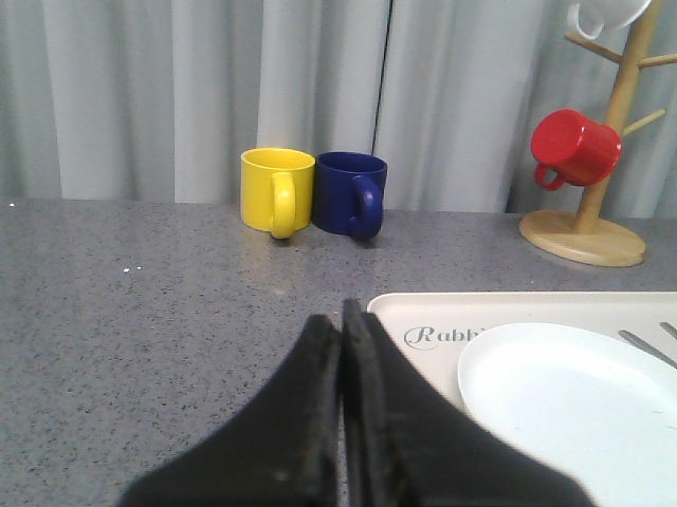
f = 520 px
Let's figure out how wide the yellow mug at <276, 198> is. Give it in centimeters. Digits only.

8.3

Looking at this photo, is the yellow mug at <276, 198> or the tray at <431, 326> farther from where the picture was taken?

yellow mug

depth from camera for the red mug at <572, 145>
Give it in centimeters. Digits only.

55.7

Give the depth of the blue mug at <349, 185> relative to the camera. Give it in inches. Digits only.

23.3

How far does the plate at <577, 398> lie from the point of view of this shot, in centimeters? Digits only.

38.7

